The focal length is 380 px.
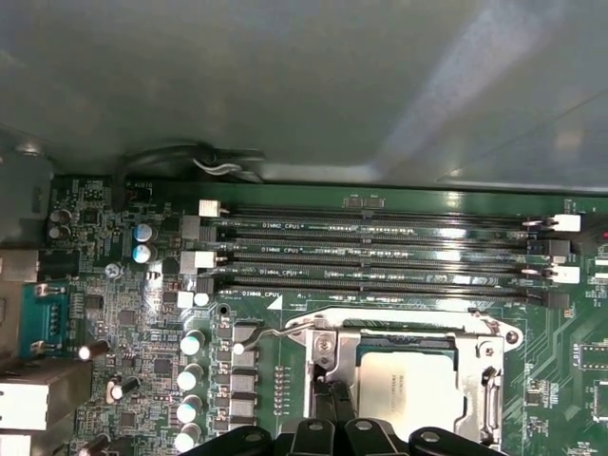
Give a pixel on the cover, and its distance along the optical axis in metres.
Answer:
[408,388], 0.155 metres

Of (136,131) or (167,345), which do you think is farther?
(167,345)

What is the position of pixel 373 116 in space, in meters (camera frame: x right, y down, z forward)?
(0.017, -0.029, 0.093)

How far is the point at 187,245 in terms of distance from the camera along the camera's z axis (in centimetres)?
16.4

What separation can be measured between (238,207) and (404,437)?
0.12 meters

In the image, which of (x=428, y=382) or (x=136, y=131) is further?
(x=428, y=382)

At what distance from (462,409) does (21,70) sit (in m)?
0.18

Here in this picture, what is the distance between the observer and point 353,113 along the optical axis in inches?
3.65

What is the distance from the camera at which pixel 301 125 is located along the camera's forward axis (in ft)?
0.34

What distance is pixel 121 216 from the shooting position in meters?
0.17

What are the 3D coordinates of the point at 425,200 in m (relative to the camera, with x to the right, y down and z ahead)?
(0.053, -0.014, 0.165)

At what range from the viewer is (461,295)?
163 millimetres

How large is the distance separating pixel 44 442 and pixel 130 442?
0.107ft

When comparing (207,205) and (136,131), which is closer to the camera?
(136,131)

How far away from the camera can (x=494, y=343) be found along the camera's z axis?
6.19 inches

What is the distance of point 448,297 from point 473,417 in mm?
50

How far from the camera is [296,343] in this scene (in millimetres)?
164

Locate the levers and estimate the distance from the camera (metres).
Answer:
(269,332), 0.164 metres

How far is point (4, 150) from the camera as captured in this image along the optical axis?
110 millimetres

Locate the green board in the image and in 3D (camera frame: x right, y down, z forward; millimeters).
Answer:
(570, 334), at (117, 45, 163)
